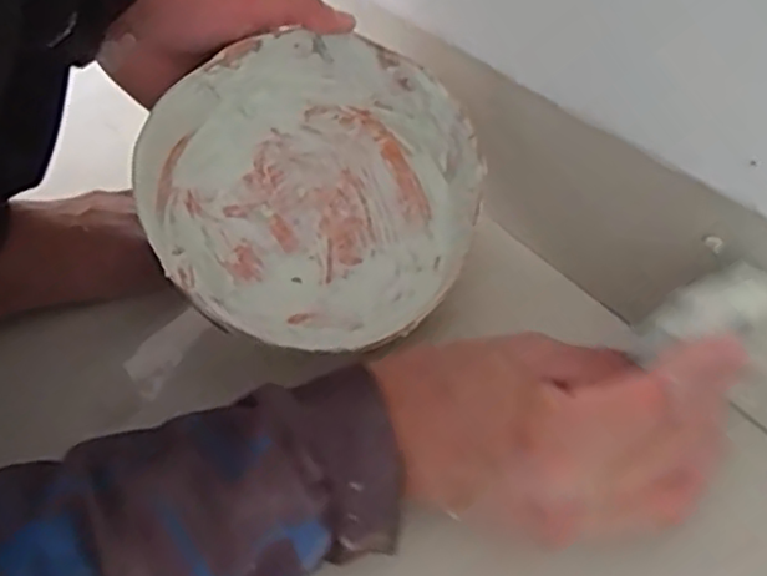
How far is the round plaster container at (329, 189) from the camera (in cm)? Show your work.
Opposite edges: (131, 172), (486, 172)
Physical size ≈ 19.2 cm
Size in the image = 486 − 131 = 355 px
Focal length ≈ 790 px
Distance from the camera = focal length × physical size ÷ size in the image = 790 × 19.2 ÷ 355 = 42.7 cm
